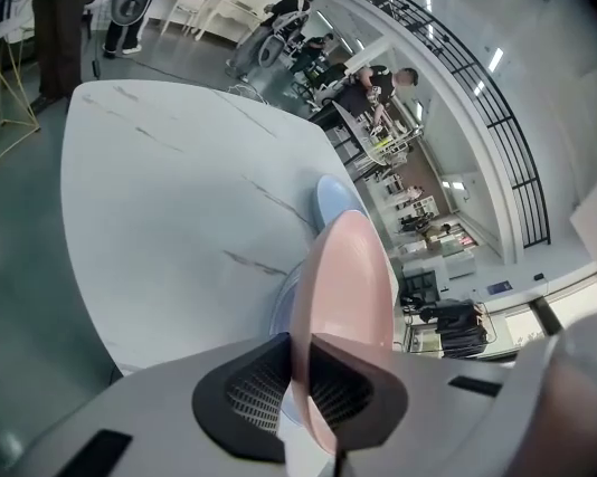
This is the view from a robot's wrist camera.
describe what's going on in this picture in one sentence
a gripper is holding a pink dish above a white marbled table, with people and equipment in a large room behind it.

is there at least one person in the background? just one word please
yes

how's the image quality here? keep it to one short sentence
it's a brightly lit wide-angle shot with strong fisheye distortion.

Could you estimate how far the surface at (330, 171) is from the camera?
About 498mm

Guess how far the surface at (338, 354) is from the lens.
About 72mm

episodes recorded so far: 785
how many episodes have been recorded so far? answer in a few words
785 episodes

Which sits closer to the camera, the surface at (434, 244) or the pink plate at pixel (347, 279), in this frame?
The pink plate at pixel (347, 279)

What's the depth of the surface at (391, 256) in this frame?
About 3618mm

